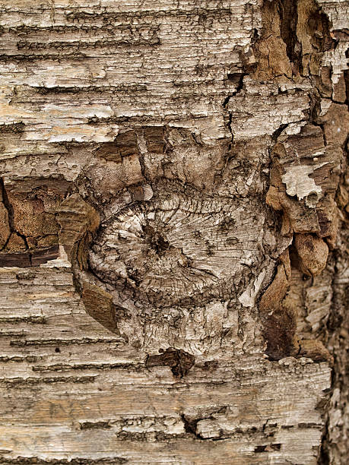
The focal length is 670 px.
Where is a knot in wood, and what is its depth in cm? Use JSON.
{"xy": [176, 248], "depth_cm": 33.3}
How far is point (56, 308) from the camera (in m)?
0.340
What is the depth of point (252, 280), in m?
0.343
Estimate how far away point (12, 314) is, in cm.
34.1
